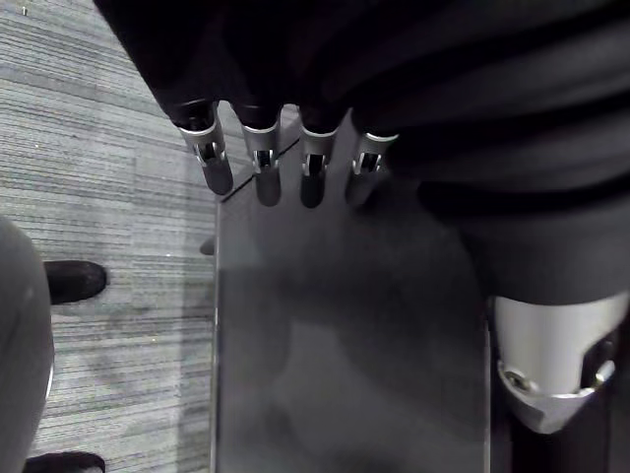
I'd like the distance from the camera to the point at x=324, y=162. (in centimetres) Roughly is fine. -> approx. 15 cm
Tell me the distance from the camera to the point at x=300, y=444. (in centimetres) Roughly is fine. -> approx. 20 cm
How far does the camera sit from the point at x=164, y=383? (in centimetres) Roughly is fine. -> approx. 56 cm
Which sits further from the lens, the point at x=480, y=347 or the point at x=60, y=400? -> the point at x=60, y=400
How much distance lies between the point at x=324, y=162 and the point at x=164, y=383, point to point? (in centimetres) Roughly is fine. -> approx. 60 cm
